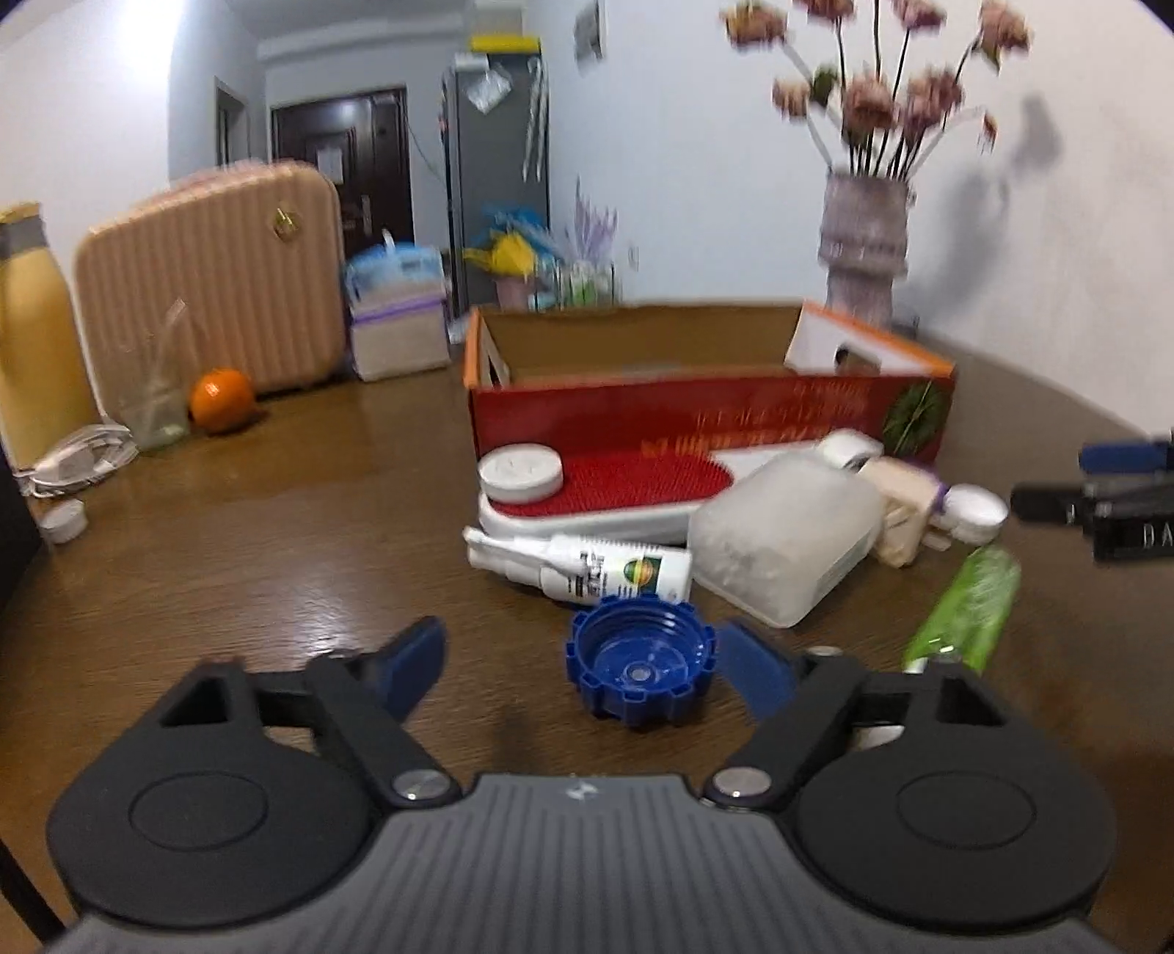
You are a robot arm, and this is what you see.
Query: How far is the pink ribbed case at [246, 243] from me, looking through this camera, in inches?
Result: approximately 16.0 inches
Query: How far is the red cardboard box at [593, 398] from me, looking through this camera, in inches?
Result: approximately 11.0 inches
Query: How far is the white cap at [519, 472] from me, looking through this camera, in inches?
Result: approximately 10.1 inches
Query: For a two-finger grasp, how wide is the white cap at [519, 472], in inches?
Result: approximately 1.6 inches
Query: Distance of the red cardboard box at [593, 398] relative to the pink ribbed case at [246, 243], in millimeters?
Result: approximately 396 millimeters
